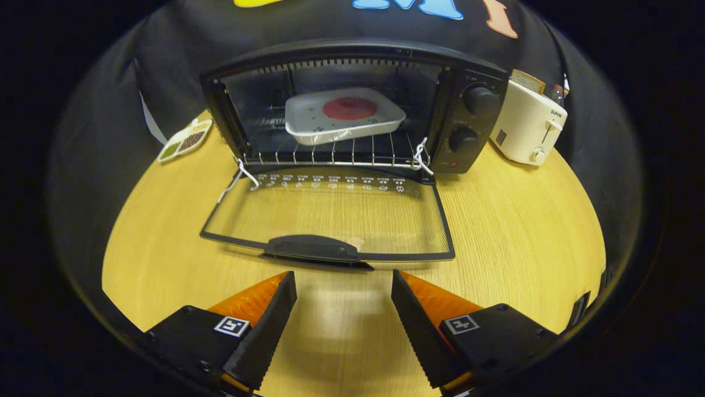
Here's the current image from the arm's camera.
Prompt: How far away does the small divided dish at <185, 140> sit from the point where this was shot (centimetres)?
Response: Its depth is about 34.3 centimetres.

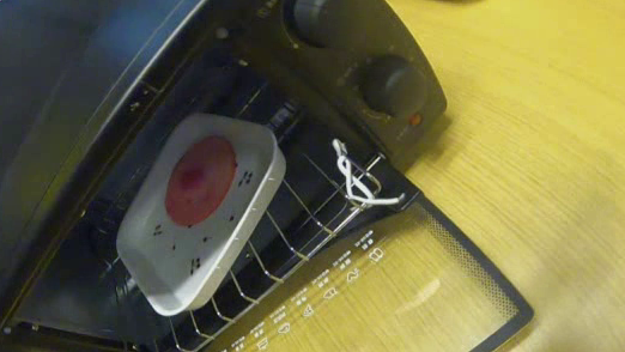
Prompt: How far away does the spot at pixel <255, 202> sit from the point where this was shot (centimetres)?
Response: Its depth is about 24.3 centimetres.

